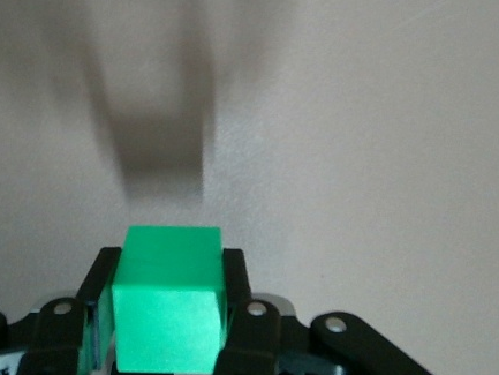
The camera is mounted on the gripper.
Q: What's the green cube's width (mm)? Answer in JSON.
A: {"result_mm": 32}
